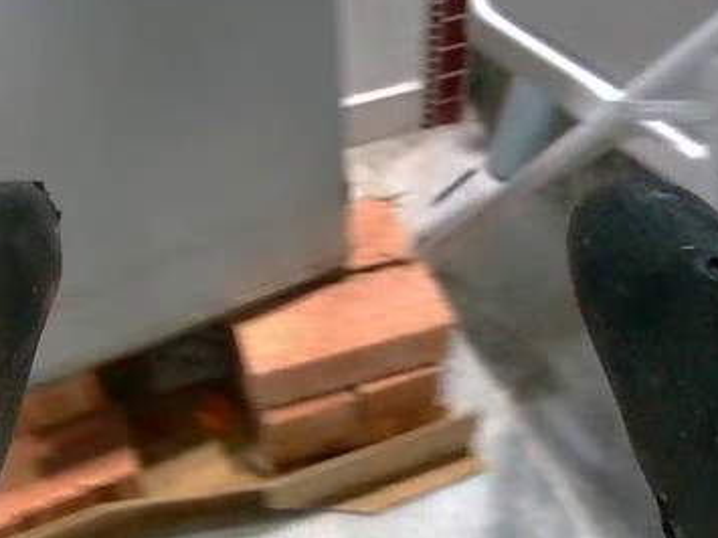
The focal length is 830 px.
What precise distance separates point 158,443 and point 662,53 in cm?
65.0

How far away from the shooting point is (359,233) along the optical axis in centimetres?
88.3

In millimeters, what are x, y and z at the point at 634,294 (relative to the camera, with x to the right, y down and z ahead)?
(29, 2, 91)

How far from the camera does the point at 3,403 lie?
0.08m

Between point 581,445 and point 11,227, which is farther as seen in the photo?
point 581,445

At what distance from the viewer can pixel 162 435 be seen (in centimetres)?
93.3

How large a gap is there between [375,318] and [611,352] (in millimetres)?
728

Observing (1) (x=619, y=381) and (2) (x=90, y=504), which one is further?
(2) (x=90, y=504)

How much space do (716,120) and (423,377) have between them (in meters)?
0.39

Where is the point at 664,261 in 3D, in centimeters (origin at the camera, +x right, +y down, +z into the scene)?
(3.0, -0.1, 8.5)

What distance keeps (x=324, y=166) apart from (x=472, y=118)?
1.977ft

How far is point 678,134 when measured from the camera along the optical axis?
2.178 ft

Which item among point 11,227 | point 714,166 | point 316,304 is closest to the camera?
point 11,227

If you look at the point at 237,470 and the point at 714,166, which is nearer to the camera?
the point at 714,166

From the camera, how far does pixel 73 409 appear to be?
34.42 inches

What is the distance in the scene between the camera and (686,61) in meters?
0.59

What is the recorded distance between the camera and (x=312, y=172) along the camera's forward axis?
0.74 m

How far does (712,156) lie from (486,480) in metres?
0.44

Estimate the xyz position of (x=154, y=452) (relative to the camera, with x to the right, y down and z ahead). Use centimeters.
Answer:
(-22.8, 20.3, 91.8)

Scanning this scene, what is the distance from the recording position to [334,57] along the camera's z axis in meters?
0.66

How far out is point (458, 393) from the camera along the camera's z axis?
38.59 inches

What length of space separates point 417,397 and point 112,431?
1.070 ft

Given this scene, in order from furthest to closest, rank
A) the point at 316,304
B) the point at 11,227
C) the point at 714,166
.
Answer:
1. the point at 316,304
2. the point at 714,166
3. the point at 11,227
